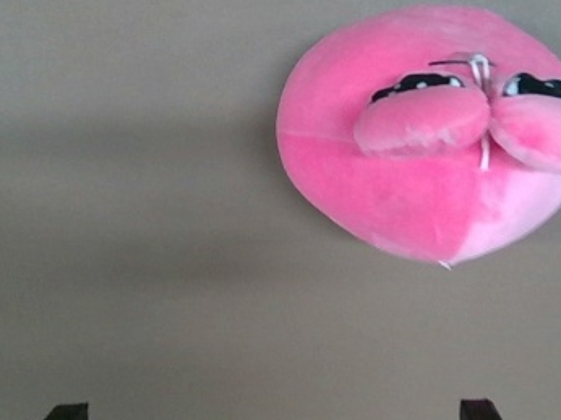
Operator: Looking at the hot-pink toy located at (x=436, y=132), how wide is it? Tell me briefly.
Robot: About 163 millimeters.
